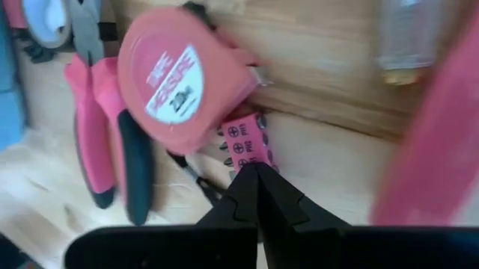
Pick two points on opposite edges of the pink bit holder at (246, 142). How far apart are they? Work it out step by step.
Real size ≈ 1.8 cm
Edges: (227, 149), (267, 140)
Size in pixels = sqrt((267 - 227)^2 + (149 - 140)^2) = 41 px
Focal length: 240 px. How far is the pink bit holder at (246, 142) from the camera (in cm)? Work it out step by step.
Distance = focal length * real size / size in pixels = 240 * 1.8 / 41 = 10.5 cm
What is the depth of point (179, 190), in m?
0.145
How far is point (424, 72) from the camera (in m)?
0.075
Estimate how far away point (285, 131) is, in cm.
10.3
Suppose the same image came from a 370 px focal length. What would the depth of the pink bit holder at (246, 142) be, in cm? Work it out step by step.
Distance = focal length * real size / size in pixels = 370 * 1.8 / 41 = 16.2 cm
